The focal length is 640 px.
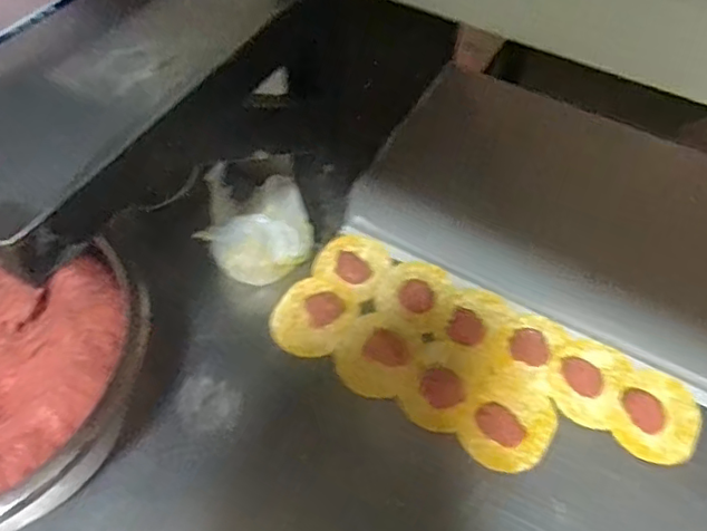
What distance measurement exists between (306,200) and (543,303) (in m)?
0.379

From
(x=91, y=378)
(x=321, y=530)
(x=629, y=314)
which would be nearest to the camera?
(x=91, y=378)

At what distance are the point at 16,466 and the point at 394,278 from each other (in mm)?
367

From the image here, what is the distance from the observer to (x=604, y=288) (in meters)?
0.838

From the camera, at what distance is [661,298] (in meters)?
0.819

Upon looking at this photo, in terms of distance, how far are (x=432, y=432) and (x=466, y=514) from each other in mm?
72

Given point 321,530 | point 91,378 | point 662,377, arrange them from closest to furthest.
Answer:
point 91,378 → point 321,530 → point 662,377

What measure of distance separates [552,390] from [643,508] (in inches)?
4.57

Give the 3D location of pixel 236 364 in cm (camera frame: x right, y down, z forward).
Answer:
(-10.6, 9.0, 58.2)

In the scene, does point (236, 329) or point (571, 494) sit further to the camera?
point (236, 329)

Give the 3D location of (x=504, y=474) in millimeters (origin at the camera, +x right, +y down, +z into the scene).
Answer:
(127, 175, 538)

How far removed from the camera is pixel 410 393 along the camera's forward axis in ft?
1.884

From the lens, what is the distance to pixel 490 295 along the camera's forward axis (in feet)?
2.094

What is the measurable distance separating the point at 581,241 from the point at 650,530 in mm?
415

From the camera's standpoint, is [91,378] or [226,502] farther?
[226,502]

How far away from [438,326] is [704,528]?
0.884 ft

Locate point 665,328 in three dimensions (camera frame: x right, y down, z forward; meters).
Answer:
(0.392, 0.079, 0.808)

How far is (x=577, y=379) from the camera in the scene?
22.98 inches

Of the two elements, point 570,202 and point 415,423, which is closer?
point 415,423

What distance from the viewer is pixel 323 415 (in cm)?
56.7

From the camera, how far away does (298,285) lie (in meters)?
0.639

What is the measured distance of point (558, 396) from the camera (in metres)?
0.575

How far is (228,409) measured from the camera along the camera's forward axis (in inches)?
22.26
